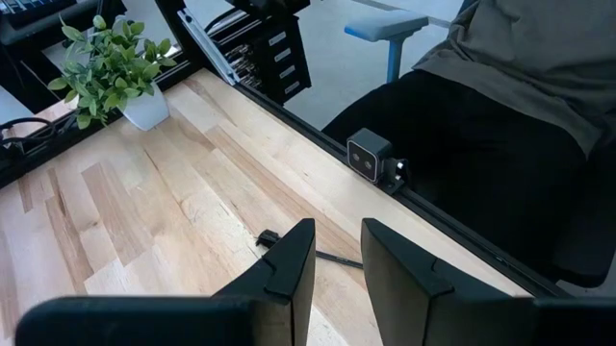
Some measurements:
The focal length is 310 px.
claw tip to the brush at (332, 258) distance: 214 mm
